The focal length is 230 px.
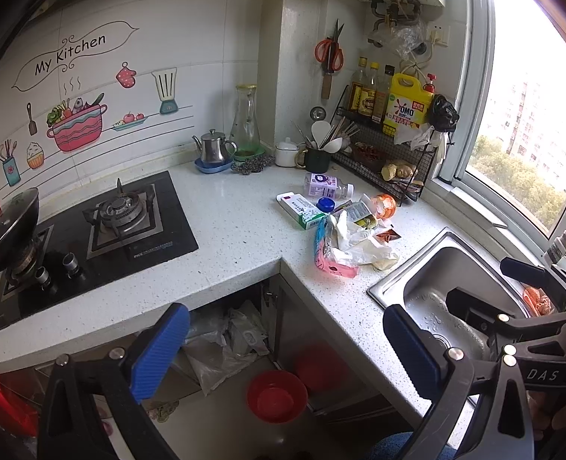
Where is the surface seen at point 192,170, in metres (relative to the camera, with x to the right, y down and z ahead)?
(-0.304, -0.201, 0.712)

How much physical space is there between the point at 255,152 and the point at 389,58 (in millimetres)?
604

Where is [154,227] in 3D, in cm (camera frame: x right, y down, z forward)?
(-30.0, -0.8, 47.3)

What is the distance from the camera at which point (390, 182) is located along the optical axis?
25.03 inches

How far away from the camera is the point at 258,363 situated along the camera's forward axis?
97.5 cm

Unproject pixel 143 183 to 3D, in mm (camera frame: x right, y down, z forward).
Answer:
(-453, -155, 633)

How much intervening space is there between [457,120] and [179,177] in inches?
34.42

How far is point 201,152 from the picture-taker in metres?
0.69

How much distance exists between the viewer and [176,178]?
2.185 feet

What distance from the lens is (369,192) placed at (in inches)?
26.59

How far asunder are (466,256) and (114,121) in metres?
1.16

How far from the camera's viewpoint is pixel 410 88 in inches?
19.94

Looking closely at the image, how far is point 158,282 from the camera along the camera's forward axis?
0.37 metres

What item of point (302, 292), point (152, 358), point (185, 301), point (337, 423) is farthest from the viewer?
point (337, 423)

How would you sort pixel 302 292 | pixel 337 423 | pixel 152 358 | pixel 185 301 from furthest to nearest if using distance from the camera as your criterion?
pixel 337 423
pixel 302 292
pixel 185 301
pixel 152 358

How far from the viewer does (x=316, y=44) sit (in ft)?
1.91

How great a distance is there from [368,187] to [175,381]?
3.147 ft

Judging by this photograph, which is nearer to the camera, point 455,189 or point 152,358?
point 152,358

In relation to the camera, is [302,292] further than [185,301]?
Yes

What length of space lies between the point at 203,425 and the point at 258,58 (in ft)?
5.03

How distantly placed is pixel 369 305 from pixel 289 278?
0.535ft

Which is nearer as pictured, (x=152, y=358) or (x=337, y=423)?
(x=152, y=358)

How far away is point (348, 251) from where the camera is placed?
1.502 feet
